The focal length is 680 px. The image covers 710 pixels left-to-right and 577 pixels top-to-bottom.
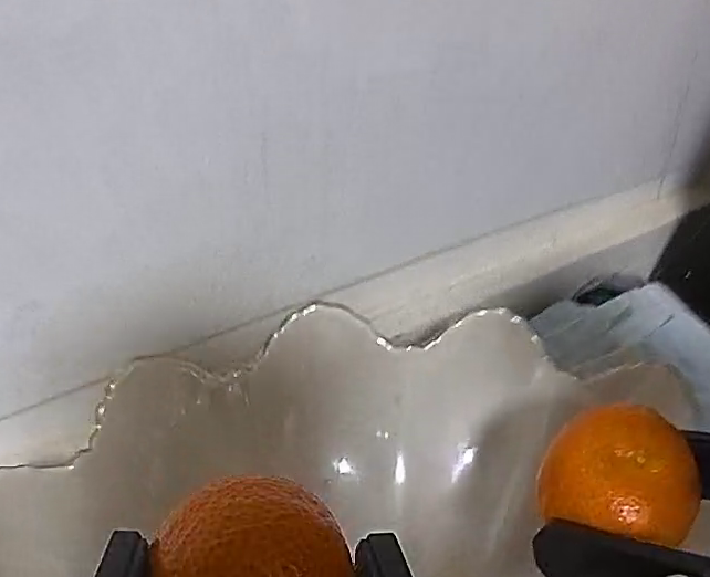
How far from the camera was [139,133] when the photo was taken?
0.175m

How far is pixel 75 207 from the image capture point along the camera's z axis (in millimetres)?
175

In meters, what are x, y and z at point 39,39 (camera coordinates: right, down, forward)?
(-0.073, -0.063, 0.144)

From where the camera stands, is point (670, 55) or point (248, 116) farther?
point (670, 55)

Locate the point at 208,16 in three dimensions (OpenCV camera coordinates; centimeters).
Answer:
(-3.6, -7.3, 16.7)

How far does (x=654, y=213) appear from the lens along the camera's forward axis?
1.145 ft

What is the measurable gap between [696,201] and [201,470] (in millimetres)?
325

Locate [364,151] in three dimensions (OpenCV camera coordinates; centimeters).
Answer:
(0.4, -4.6, 22.6)

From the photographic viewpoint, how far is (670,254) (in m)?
0.351

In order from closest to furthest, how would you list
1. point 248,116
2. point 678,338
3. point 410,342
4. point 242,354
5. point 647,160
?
point 248,116 < point 242,354 < point 410,342 < point 678,338 < point 647,160

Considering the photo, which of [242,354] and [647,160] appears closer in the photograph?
[242,354]

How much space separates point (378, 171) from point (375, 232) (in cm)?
2.6

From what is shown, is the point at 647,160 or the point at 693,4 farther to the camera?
the point at 647,160

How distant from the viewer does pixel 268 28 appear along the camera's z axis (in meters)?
0.179

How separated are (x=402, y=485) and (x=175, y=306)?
0.318 ft

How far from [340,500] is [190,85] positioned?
0.140m

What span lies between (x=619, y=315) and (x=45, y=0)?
0.251m

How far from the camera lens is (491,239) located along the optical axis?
11.58 inches

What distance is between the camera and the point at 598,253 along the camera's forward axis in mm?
324

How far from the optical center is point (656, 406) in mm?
213

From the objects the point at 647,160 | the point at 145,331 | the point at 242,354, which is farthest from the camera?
the point at 647,160

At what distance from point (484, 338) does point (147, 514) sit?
12.6 centimetres

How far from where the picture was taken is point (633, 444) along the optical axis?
15.3cm
